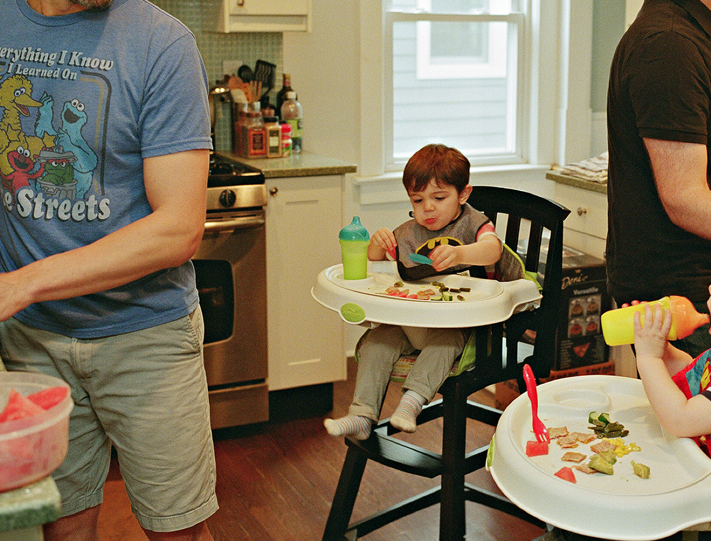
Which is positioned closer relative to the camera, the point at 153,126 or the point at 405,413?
the point at 153,126

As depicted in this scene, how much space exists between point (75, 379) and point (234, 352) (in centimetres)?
188

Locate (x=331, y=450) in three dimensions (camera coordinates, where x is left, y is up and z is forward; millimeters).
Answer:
(82, -646, 3735)

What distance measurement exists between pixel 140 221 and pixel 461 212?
1214mm

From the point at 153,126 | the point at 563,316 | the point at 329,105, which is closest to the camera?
the point at 153,126

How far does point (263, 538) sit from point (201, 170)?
1558mm

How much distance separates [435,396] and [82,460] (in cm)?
90

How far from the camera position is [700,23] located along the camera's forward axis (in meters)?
1.99

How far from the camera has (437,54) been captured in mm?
4768

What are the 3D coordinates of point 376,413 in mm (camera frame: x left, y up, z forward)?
(-56, -359, 2599)

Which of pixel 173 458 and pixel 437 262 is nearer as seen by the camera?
pixel 173 458

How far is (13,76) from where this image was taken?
6.03 feet

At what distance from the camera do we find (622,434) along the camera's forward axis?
5.59ft

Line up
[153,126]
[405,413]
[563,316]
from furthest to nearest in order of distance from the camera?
[563,316]
[405,413]
[153,126]

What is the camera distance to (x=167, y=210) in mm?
1808

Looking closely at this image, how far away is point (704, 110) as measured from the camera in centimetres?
192

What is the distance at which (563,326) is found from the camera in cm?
381

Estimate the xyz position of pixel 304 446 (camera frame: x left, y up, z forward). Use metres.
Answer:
(0.18, -0.64, 3.78)

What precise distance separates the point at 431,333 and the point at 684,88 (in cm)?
95

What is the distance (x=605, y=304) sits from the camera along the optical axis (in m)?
3.91

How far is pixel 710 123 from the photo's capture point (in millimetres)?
1975

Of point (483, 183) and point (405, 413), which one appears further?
point (483, 183)

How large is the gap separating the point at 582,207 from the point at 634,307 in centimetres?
243
